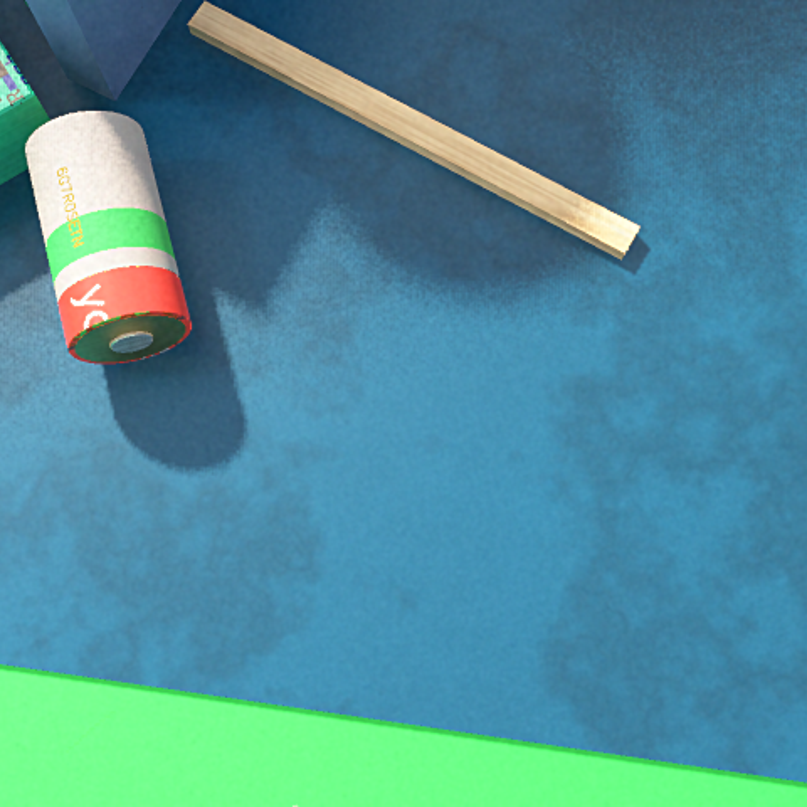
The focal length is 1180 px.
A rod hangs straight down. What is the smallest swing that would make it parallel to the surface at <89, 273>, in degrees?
76
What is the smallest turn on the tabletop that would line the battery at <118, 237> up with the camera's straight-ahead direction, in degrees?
12
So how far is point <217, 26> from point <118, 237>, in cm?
8.8
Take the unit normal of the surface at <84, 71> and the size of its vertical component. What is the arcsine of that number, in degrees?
0
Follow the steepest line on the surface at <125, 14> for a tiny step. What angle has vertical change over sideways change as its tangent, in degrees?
90
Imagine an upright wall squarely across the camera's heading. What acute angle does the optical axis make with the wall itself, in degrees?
16
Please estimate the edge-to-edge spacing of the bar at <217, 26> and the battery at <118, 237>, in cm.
4.1
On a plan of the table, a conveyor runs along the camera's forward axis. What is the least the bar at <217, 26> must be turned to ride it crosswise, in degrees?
31
